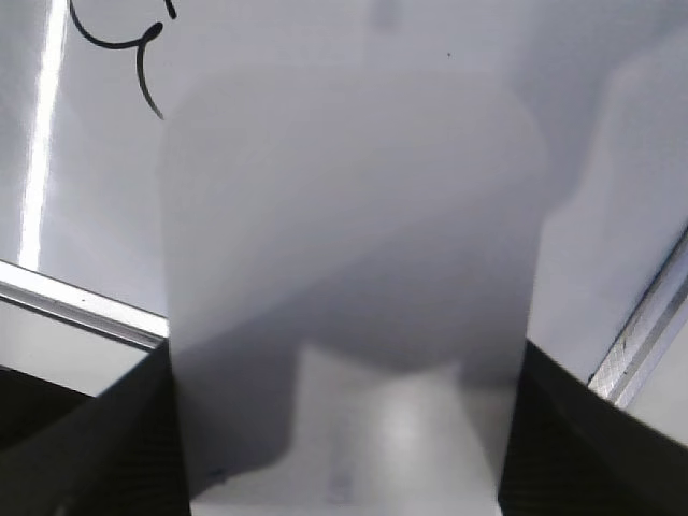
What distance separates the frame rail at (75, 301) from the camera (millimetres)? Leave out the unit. 241
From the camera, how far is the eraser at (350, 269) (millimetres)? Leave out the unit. 89
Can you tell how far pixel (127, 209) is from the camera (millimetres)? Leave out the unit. 224
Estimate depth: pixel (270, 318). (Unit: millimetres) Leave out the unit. 91
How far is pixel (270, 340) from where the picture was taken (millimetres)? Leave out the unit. 92
